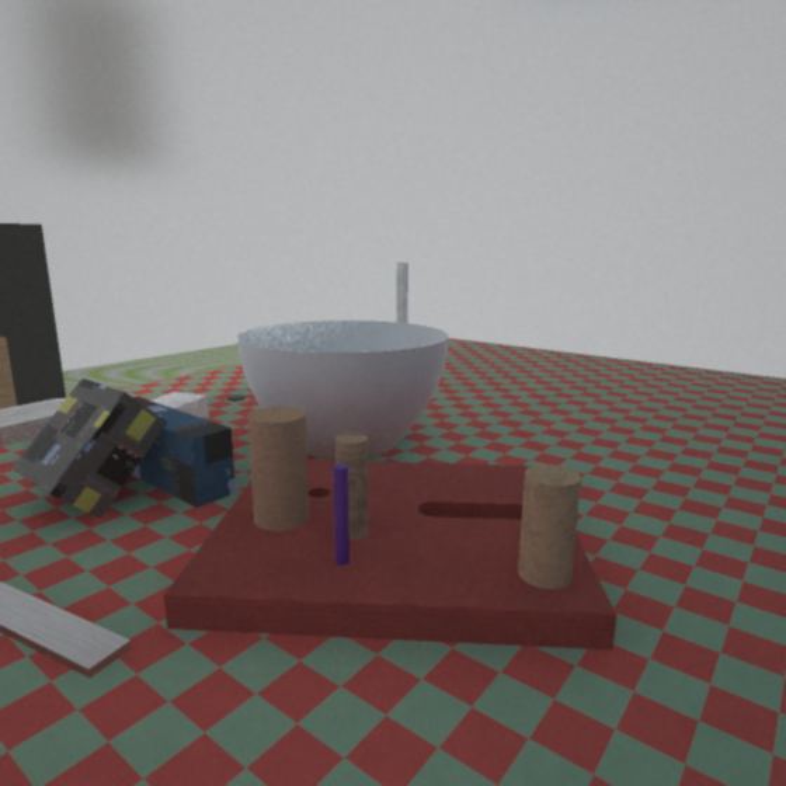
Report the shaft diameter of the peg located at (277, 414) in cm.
3.0 cm
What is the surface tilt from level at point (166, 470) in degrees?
90°
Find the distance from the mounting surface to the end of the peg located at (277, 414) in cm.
6.1 cm
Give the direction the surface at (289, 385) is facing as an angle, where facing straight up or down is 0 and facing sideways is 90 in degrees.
76°
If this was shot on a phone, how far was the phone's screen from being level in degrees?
75°
